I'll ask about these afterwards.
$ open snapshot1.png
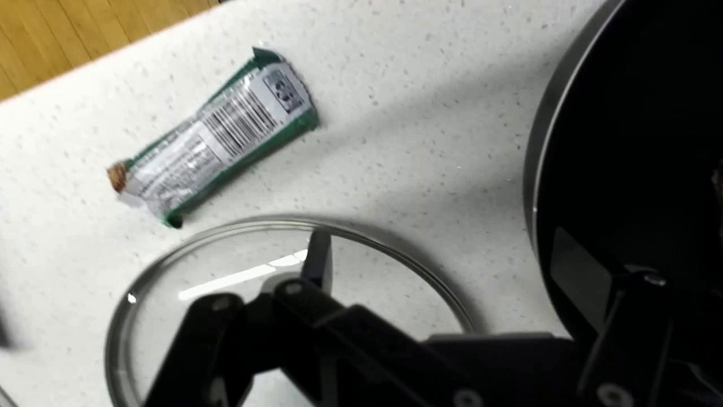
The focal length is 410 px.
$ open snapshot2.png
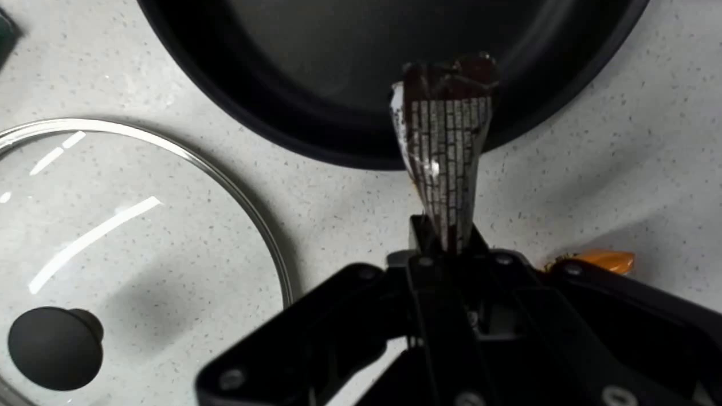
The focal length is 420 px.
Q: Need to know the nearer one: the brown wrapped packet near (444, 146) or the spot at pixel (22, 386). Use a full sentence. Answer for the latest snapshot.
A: Of the brown wrapped packet near (444, 146) and the spot at pixel (22, 386), the camera is closer to the brown wrapped packet near (444, 146).
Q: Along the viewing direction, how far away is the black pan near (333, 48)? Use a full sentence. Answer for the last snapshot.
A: Looking through the camera, the black pan near (333, 48) is about 10.5 inches away.
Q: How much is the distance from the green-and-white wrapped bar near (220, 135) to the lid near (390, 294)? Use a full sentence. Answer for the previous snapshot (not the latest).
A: The real-world distance between the green-and-white wrapped bar near (220, 135) and the lid near (390, 294) is approximately 6.0 inches.
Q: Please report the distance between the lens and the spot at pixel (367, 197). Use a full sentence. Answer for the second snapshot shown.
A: Seen from the camera, the spot at pixel (367, 197) lies at a depth of 11.8 inches.
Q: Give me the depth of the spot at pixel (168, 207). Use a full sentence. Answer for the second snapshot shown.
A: The camera is separated from the spot at pixel (168, 207) by 12.0 inches.
